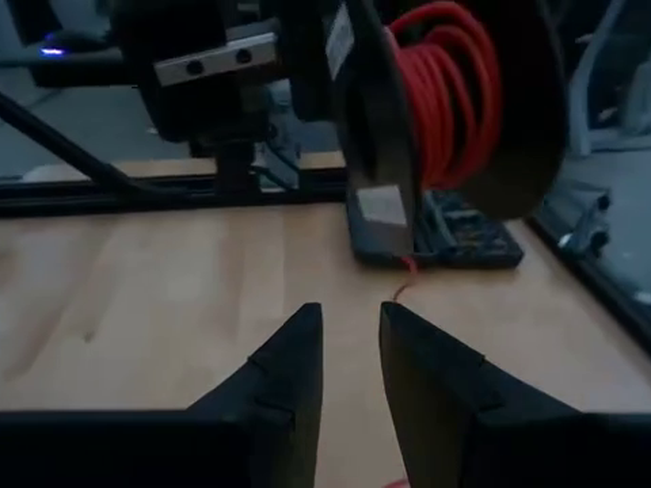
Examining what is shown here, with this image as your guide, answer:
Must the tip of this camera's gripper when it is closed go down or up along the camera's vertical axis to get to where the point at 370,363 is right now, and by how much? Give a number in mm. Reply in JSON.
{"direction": "down", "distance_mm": 80}

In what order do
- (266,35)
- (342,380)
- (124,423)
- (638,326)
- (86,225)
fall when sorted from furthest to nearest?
(86,225) → (638,326) → (342,380) → (266,35) → (124,423)

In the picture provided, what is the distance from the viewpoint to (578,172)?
2563 millimetres

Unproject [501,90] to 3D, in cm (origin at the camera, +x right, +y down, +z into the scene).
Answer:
(4.1, -3.6, 10.5)

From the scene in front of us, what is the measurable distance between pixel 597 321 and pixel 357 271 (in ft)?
0.75

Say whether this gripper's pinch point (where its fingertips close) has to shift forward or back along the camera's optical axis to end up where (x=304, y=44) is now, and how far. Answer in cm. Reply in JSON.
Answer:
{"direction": "forward", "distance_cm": 5.6}

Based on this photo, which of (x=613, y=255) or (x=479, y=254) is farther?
(x=613, y=255)

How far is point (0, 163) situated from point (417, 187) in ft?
10.50

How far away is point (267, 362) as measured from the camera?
7.2 centimetres

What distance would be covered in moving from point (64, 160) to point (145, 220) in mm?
124

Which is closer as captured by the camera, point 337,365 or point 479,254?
point 337,365

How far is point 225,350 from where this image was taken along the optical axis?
377 millimetres

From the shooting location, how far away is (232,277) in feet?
1.52

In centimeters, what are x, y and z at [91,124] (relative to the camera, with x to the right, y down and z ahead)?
(-175.8, -90.0, 321.9)

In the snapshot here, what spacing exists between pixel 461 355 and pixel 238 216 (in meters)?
0.52

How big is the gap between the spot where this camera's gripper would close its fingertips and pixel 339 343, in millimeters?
283

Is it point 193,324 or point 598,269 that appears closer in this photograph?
point 193,324

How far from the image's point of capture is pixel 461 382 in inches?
2.62

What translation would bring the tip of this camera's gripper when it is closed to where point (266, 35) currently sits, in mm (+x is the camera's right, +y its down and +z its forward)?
(-30, -102, 65)

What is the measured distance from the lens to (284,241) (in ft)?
1.71

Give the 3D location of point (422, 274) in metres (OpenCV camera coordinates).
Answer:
(0.102, 0.032, 0.468)

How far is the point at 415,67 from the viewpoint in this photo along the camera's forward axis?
107mm

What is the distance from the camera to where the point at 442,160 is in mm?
110

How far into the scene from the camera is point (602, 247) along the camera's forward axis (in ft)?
6.29

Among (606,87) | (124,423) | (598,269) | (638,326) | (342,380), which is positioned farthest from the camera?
(606,87)

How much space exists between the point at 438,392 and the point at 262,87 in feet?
0.56
